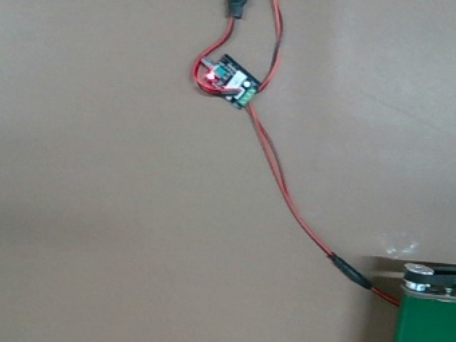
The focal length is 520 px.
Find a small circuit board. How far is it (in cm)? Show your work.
Pixel: (227, 73)
Opposite edges: (213, 63), (252, 98)
Size in pixels = sqrt((252 - 213)^2 + (98 - 63)^2) = 52 px
True size: about 5.4 cm
Distance = focal length * true size / size in pixels = 520 * 5.4 / 52 = 54.0 cm
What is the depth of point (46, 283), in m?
0.571
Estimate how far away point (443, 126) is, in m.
0.558
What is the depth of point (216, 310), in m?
0.581
